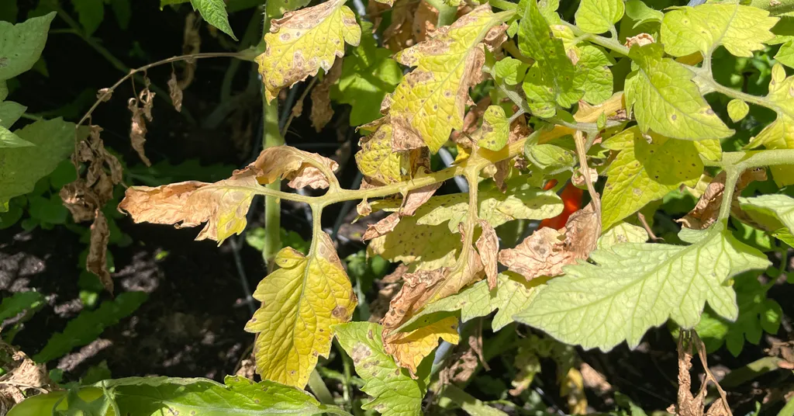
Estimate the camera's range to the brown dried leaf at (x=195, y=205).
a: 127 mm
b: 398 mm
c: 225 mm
b
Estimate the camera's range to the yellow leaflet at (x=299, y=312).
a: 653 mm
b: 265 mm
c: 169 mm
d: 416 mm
d
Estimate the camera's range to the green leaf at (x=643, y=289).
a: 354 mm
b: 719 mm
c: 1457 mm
a
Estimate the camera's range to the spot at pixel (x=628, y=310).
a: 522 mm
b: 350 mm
b
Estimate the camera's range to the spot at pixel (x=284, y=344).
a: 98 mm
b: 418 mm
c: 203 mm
b
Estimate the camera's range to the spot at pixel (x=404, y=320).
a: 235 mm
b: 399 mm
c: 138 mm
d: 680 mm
b
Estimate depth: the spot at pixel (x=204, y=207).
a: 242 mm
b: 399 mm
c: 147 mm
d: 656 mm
b
